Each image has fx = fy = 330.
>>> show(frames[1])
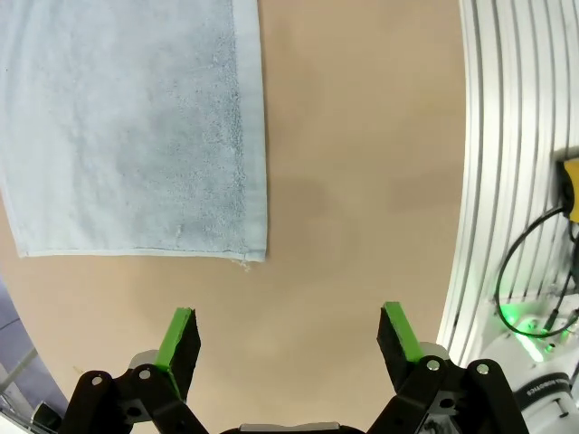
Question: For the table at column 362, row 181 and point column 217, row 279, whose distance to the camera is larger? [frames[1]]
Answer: Point column 217, row 279.

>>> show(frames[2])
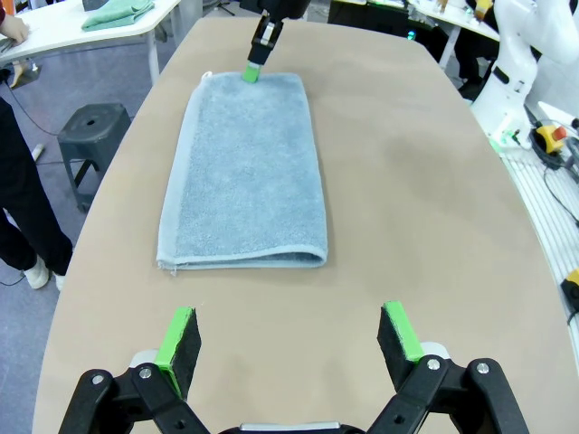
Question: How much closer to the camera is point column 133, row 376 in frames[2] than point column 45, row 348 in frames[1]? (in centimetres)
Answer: 32.1 cm.

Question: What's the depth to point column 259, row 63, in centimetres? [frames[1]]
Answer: 22.4 cm.

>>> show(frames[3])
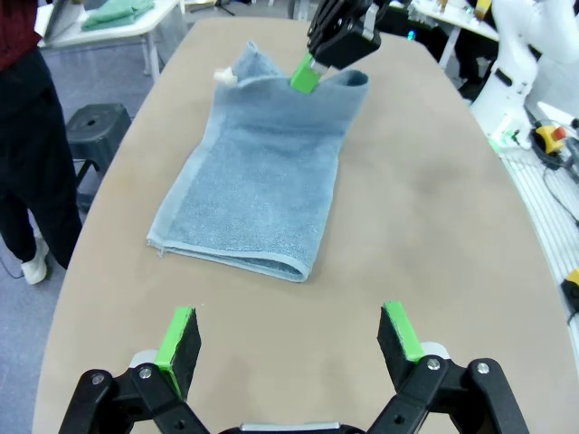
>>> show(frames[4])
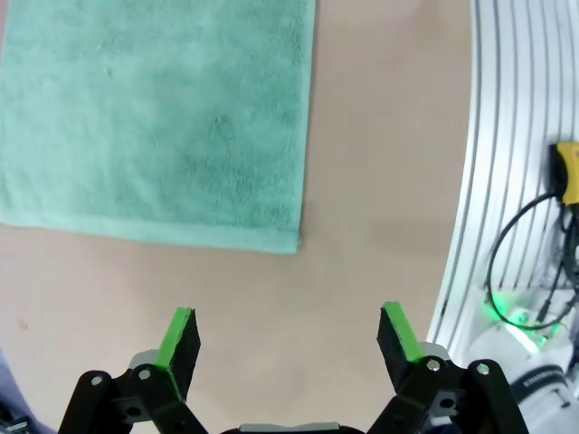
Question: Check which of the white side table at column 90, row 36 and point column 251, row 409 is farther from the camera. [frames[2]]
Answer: The white side table at column 90, row 36.

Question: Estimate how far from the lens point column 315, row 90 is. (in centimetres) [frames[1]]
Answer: 22.8 cm.

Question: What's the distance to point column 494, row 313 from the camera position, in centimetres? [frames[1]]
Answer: 42.3 cm.

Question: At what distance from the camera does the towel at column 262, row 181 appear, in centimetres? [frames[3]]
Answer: 38.0 cm.

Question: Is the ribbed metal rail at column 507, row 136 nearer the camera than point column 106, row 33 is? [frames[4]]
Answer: No.

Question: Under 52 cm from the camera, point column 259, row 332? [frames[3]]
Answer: Yes.

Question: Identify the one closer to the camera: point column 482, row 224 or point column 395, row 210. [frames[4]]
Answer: Point column 395, row 210.

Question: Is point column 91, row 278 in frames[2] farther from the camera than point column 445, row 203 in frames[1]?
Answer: Yes.

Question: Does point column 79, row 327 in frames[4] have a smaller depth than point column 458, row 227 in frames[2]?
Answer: Yes.

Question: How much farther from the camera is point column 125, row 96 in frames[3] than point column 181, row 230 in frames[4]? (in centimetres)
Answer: 168.9 cm.

